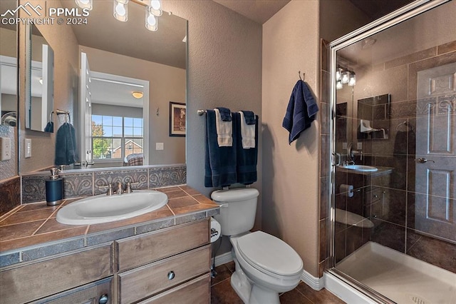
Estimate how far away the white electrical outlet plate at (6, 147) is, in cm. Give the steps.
Edges: (5, 137), (5, 160)
Actual size ≈ 11.1 cm
Apparent size = 160 - 137 = 23 px
Focal length ≈ 180 px
Distance = focal length × actual size / apparent size = 180 × 11.1 / 23 = 86.9 cm
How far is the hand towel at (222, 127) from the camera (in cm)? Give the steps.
Edges: (218, 108), (222, 146)
Actual size ≈ 31.7 cm
Apparent size = √((222 - 218)² + (146 - 108)²) = 38 px
Distance = focal length × actual size / apparent size = 180 × 31.7 / 38 = 150.2 cm
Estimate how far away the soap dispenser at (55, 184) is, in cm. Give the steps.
Edges: (53, 167), (55, 205)
Actual size ≈ 20.7 cm
Apparent size = √((55 - 53)² + (205 - 167)²) = 38 px
Distance = focal length × actual size / apparent size = 180 × 20.7 / 38 = 98.1 cm
